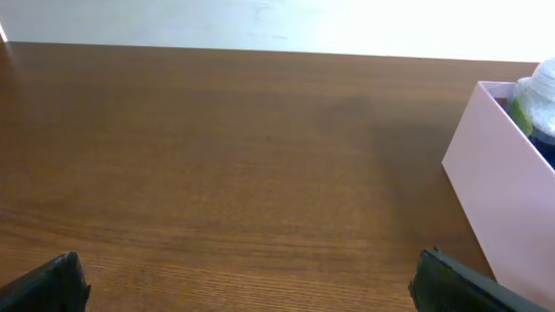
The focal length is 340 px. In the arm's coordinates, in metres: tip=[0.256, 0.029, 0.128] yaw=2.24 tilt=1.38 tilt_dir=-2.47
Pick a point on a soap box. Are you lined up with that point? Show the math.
Soap box: pixel (526, 210)
Going straight down, the gripper lands: below the image
Offset right in the image ~ 0.176 m
Offset up in the image ~ 0.095 m
Image right, in the arm's axes = (cos(yaw), sin(yaw)) = (cos(2.24), sin(2.24)) = (-0.620, 0.784)
Image up, in the arm's axes = (-sin(yaw), cos(yaw)) = (-0.784, -0.620)
Move = offset right * image right + offset up * image up = 0.176 * (-0.620, 0.784) + 0.095 * (-0.784, -0.620) = (-0.184, 0.079) m
New position = tip + move = (0.256, 0.029) + (-0.184, 0.079) = (0.072, 0.108) m
Distance to move = sqrt((-0.184)**2 + 0.079**2) = 0.200 m
Lined up (within 0.02 m)? 0.200 >= 0.02, so no
